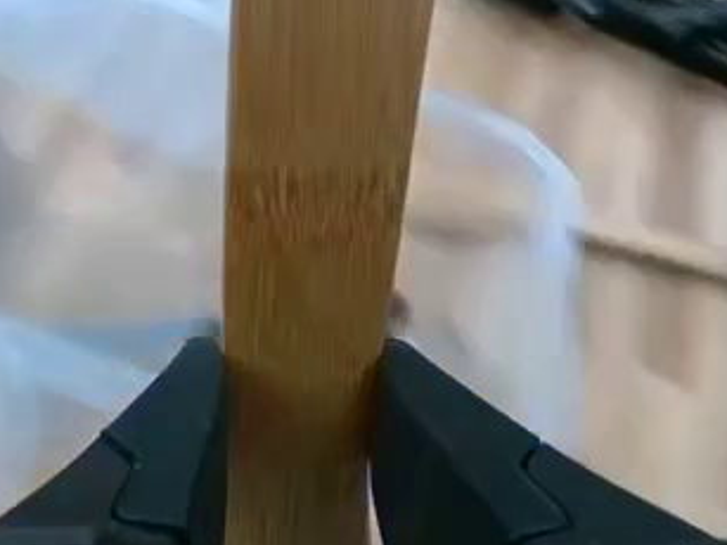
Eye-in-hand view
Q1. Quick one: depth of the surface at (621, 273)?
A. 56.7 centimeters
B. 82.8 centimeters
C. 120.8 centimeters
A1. A

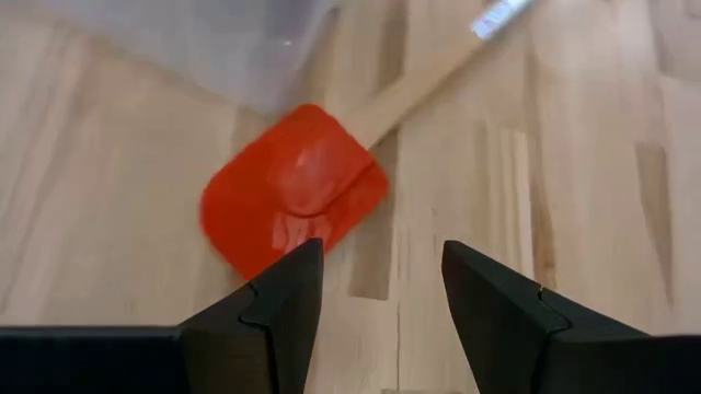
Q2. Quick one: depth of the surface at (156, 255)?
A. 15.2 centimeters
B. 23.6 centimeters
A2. A

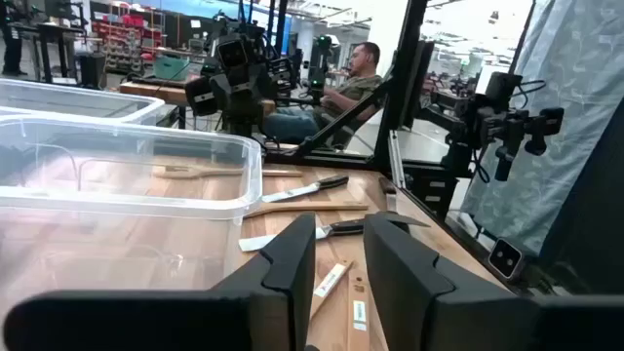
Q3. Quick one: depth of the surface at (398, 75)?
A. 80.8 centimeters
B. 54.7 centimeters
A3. A

